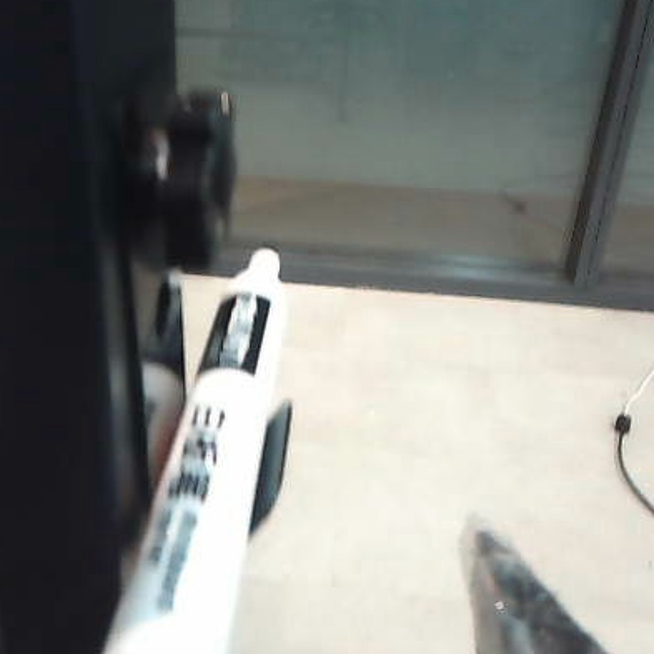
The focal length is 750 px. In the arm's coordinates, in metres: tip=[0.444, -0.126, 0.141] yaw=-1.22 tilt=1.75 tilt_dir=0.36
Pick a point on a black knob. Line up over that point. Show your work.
Black knob: at (185, 173)
Spot straight below the gripper: (192, 567)
Offset right in the picture ≈ -0.003 m
Offset up in the picture ≈ 0.011 m
Picture right, in the arm's axes = (cos(yaw), sin(yaw)) = (cos(-1.22), sin(-1.22)) = (0.344, -0.939)
Picture up, in the arm's axes = (-sin(yaw), cos(yaw)) = (0.939, 0.344)
Move = offset right × picture right + offset up × picture up = -0.003 × (0.344, -0.939) + 0.011 × (0.939, 0.344) = (0.009, 0.007) m
Target = tip + move = (0.444, -0.126) + (0.009, 0.007) = (0.453, -0.119) m
Distance to move = √(0.009² + 0.007²) = 0.011 m
Lined up before moving (within 0.02 m)? 0.011 < 0.02, so yes
